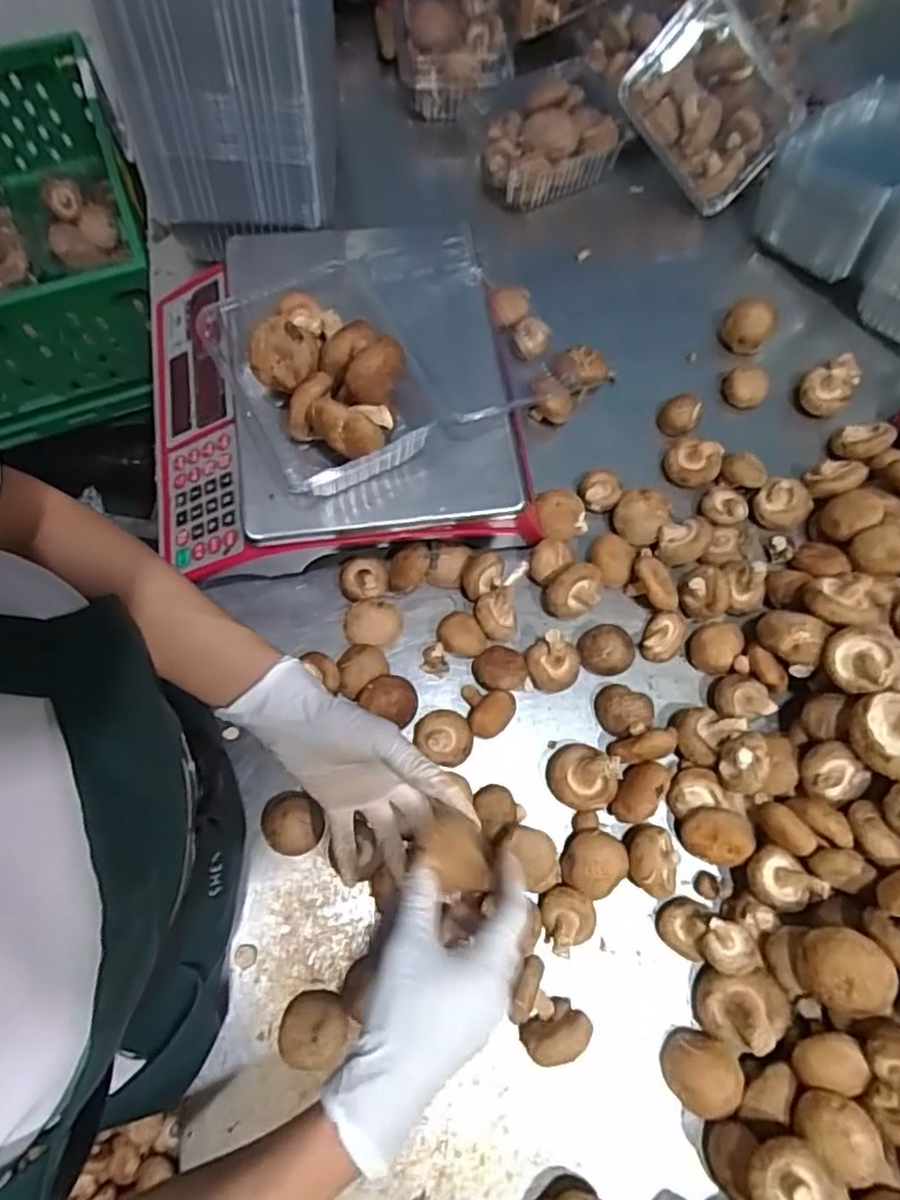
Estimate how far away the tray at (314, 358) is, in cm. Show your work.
Opposite edges: (264, 293), (371, 479)
Physical span ≈ 16.5 cm
Apparent span = √((371 − 264)² + (479 − 293)²) = 215 px
Focal length ≈ 650 px
Depth = focal length × physical span ÷ apparent span = 650 × 16.5 ÷ 215 = 49.9 cm
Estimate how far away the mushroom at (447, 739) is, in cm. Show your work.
Opposite edges: (413, 738), (474, 738)
Physical span ≈ 5.0 cm
Apparent span = 474 − 413 = 61 px
Depth = focal length × physical span ÷ apparent span = 650 × 5.0 ÷ 61 = 53.3 cm
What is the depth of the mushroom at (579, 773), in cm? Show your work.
Opposite edges: (545, 776), (621, 776)
Physical span ≈ 6.2 cm
Apparent span = 621 − 545 = 76 px
Depth = focal length × physical span ÷ apparent span = 650 × 6.2 ÷ 76 = 53.0 cm
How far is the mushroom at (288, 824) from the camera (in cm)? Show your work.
Opposite edges: (292, 790), (292, 857)
Physical span ≈ 5.3 cm
Apparent span = 857 − 790 = 67 px
Depth = focal length × physical span ÷ apparent span = 650 × 5.3 ÷ 67 = 51.4 cm
